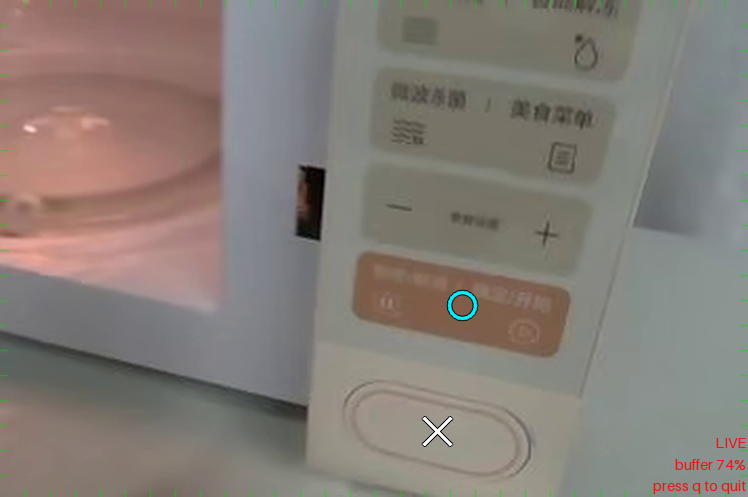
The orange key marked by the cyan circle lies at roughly 9 inches from the camera.
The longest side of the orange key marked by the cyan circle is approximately 2 inches.
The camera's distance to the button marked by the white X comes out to 10 inches.
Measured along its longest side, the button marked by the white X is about 2 inches.
